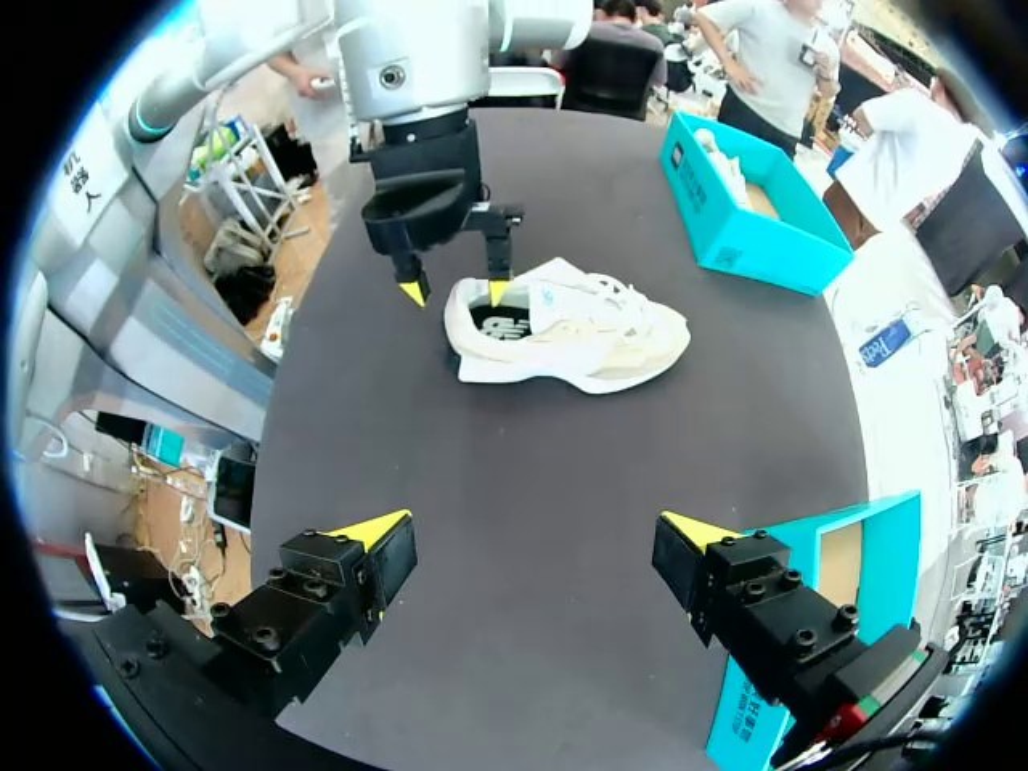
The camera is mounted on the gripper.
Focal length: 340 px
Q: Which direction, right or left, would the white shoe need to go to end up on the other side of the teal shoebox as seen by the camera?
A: right
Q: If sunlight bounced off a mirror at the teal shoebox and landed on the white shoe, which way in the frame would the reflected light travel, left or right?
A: left
